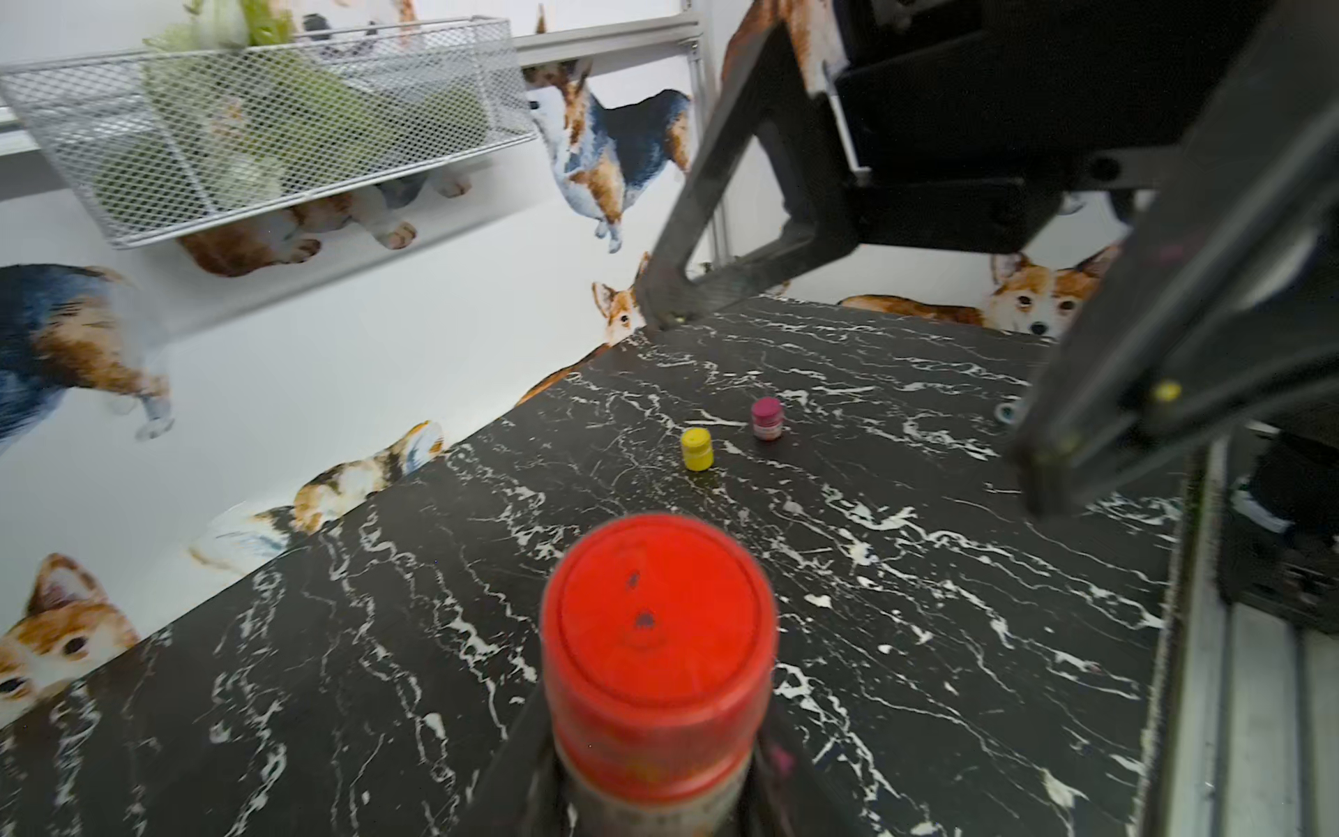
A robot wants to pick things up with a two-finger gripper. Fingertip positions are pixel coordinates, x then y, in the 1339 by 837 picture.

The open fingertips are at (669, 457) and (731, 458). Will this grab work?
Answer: Yes

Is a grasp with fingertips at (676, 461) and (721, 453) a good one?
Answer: Yes

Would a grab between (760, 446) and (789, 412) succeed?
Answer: Yes

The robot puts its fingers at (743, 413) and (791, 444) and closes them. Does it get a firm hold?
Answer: Yes

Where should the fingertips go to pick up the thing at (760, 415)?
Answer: [[745, 428], [792, 425]]

